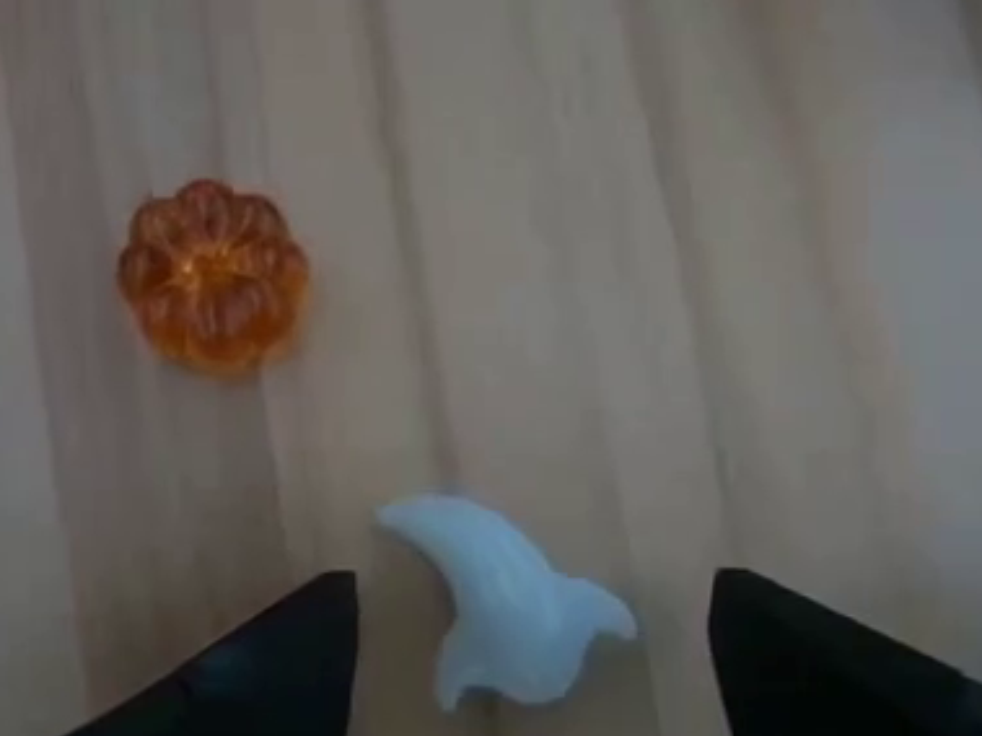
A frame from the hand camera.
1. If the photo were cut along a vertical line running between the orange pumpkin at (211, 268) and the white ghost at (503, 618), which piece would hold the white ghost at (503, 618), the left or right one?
Right.
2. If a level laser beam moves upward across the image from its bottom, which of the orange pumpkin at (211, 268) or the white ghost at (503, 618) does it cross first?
The white ghost.
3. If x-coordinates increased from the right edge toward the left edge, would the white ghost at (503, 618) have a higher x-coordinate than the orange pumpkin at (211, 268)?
No.
